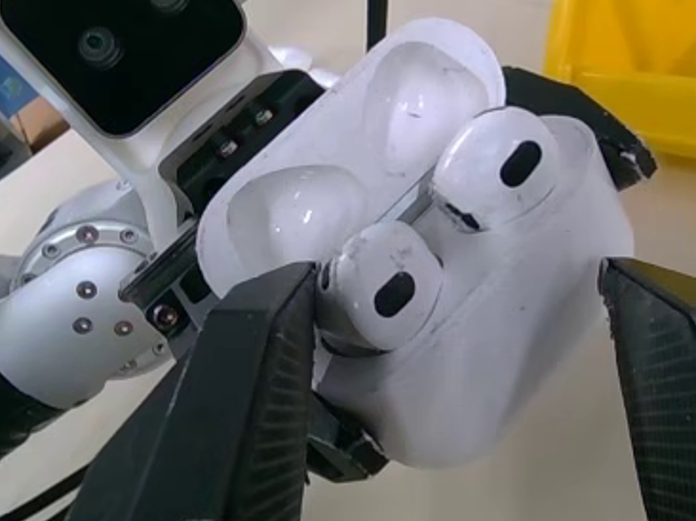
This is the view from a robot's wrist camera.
- What's the depth to the earbud at (497, 172) in mm? Tell me briefly.
- Close to 106 millimetres.
- Not the length, the width: how wide is the earbud at (497, 172) in mm? Tell me briefly.
- Best guess: 19 millimetres.
